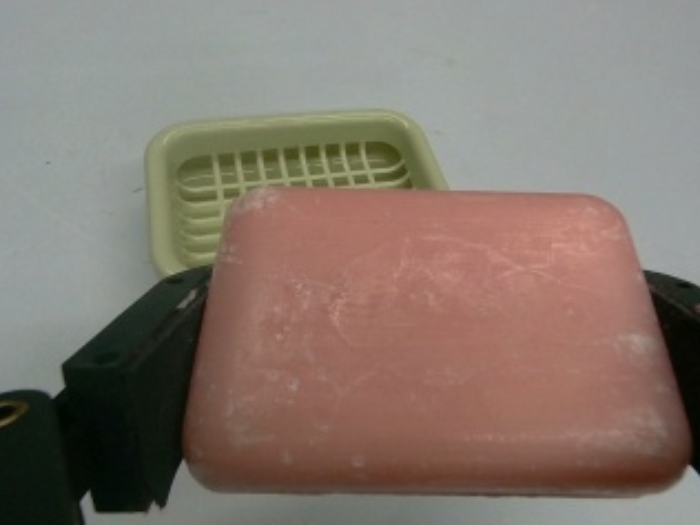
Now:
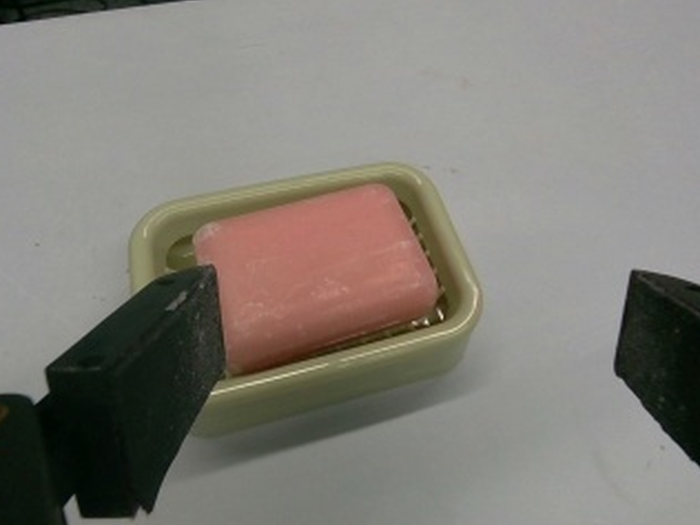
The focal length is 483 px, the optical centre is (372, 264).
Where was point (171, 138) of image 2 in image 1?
[179, 83]
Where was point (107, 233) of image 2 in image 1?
[116, 158]
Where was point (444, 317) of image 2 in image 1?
hidden
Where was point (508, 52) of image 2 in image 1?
[490, 40]
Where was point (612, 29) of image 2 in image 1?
[582, 31]
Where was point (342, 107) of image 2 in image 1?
[339, 71]
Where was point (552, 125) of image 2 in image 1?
[527, 103]
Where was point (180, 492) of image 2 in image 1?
hidden
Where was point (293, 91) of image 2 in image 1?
[294, 54]
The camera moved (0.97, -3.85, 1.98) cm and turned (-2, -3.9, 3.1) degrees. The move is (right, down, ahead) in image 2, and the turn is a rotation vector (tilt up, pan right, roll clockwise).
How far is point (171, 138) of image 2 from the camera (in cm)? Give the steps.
In image 1: (179, 83)
Lens distortion: small
With the camera's turn undone = (179, 83) rotated by (2, 3.9, -3.1) degrees = (204, 78)
Shift in y = 78 − 138 = -60 px
Pixels from centre = 78 − 264 = -186 px
Depth = (focal length × move down − pixels from centre × move ahead) / shift = (483 × (-3.85) − (-186) × 1.98) / (-60) = (-1859.55 − (-368.28)) / (-60) = -1491.27 / (-60) = 24.9 cm
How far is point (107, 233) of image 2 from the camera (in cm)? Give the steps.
In image 1: (116, 158)
Lens distortion: small
With the camera's turn undone = (116, 158) rotated by (2, 3.9, -3.1) degrees = (149, 157)
Shift in y = 157 − 233 = -76 px
Pixels from centre = 157 − 264 = -107 px
Depth = (focal length × move down − pixels from centre × move ahead) / shift = (483 × (-3.85) − (-107) × 1.98) / (-76) = (-1859.55 − (-211.86)) / (-76) = -1647.69 / (-76) = 21.7 cm
